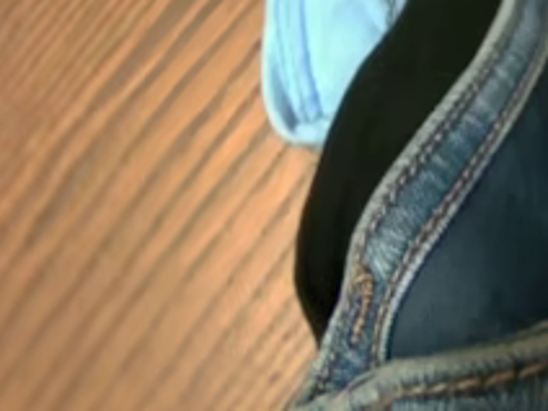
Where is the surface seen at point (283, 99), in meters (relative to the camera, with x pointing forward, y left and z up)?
(0.268, -0.004, 0.033)

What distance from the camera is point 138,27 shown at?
290mm

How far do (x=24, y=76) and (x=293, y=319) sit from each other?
122mm

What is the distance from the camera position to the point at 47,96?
30.0 centimetres

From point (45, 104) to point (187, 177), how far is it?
0.055 metres

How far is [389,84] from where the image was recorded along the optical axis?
0.240 meters

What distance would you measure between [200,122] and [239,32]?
1.23 inches

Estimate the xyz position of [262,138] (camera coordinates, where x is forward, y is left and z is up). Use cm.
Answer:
(27.3, 0.2, 2.1)

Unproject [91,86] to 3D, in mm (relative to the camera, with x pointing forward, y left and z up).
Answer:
(294, 57, 38)

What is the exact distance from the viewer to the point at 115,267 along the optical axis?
0.946 feet

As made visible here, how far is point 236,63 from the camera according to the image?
27.7 centimetres

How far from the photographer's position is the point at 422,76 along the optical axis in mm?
233

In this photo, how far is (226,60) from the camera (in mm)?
279

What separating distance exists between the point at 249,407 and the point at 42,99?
0.400ft

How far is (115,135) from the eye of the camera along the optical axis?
0.953 ft

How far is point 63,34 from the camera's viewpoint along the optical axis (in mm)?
299
